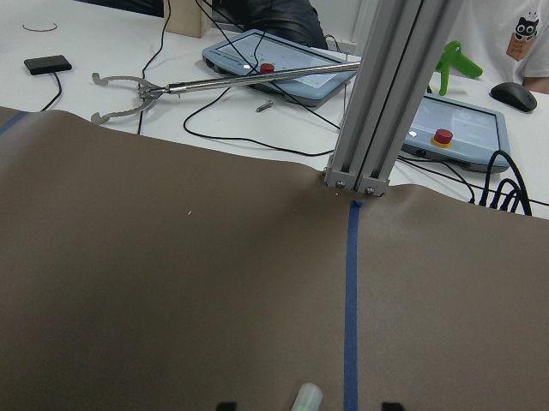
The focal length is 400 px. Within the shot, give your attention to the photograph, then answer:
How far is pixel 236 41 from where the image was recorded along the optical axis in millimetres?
921

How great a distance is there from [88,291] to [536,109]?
1049mm

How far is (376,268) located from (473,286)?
0.092 m

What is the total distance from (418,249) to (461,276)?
0.045m

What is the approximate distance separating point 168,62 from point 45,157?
1.702ft

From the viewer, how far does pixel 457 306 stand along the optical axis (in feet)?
1.138

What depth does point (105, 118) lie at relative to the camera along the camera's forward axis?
0.656 meters

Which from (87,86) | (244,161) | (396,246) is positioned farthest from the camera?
(87,86)

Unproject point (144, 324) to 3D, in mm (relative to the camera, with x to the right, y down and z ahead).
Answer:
(-96, 90, 293)

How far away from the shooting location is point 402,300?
13.57 inches

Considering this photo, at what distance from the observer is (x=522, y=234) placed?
0.432 meters

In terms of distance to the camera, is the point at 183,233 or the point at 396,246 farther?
the point at 396,246

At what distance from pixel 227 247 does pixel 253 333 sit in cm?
8.8

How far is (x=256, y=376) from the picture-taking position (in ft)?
0.908

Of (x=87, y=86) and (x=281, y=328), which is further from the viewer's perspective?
(x=87, y=86)

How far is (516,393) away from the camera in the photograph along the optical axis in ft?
0.967

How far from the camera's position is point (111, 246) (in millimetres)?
342

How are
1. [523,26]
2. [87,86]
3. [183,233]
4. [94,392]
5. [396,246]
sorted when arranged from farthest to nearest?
1. [523,26]
2. [87,86]
3. [396,246]
4. [183,233]
5. [94,392]

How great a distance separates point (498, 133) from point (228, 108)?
516mm

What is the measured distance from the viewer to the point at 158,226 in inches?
14.42

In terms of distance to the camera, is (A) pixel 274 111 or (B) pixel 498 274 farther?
(A) pixel 274 111

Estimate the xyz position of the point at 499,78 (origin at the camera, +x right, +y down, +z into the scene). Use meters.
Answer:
(0.676, -0.378, 1.185)

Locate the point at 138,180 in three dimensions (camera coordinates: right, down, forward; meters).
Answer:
(-0.141, -0.025, 0.409)
